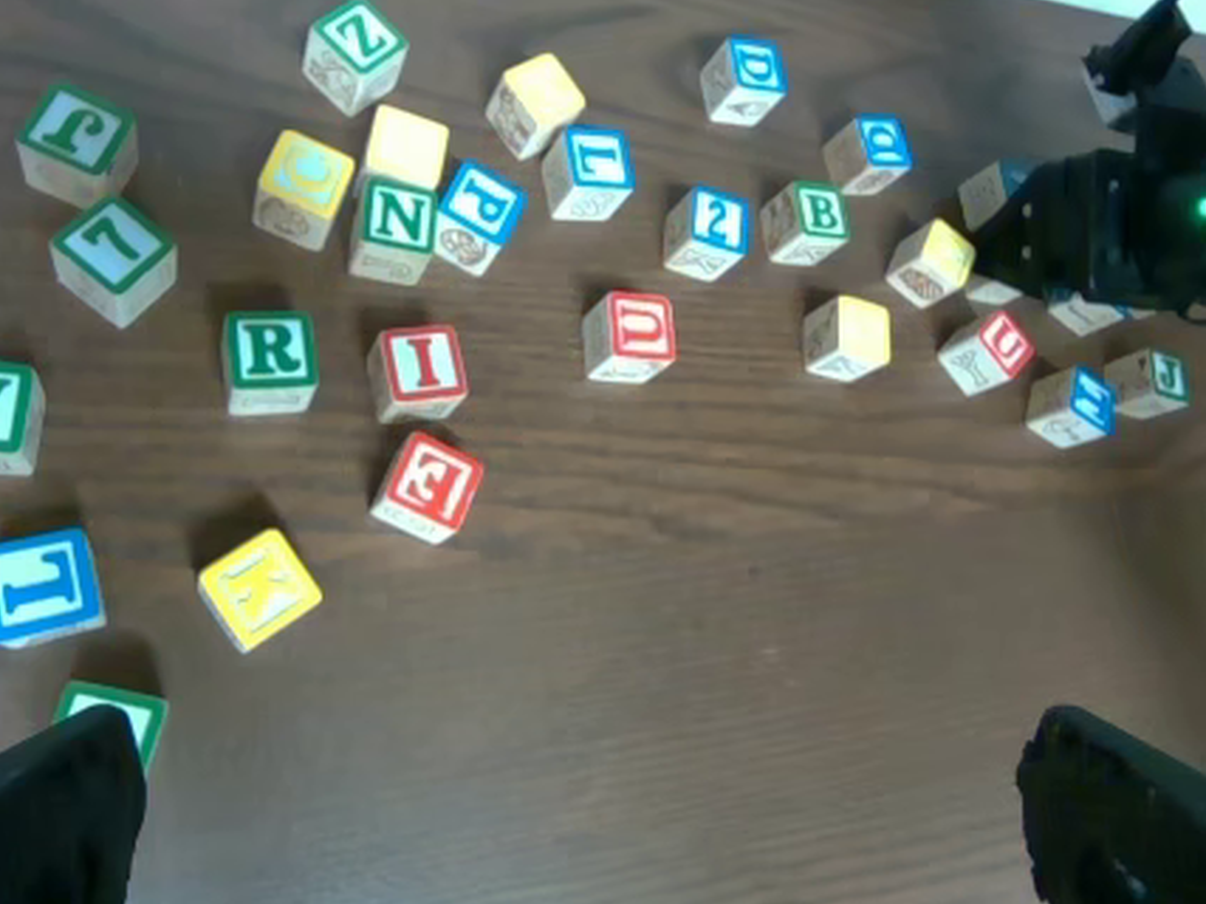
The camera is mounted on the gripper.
- Is the blue-faced cube located at x=38, y=572 sitting left or right of the yellow cube located at x=258, y=589 in the photo?
= left
- Does the blue-faced cube located at x=38, y=572 need to move down or up in the image so that it reaches the animal-picture cube located at x=80, y=139?
= up
- Looking at the picture, is the animal-picture cube located at x=80, y=139 down or up from the yellow cube located at x=258, y=589? Just say which.
= up
- Is the yellow cube located at x=258, y=589 slimmer than 2 centimetres? Answer yes or no.
= no
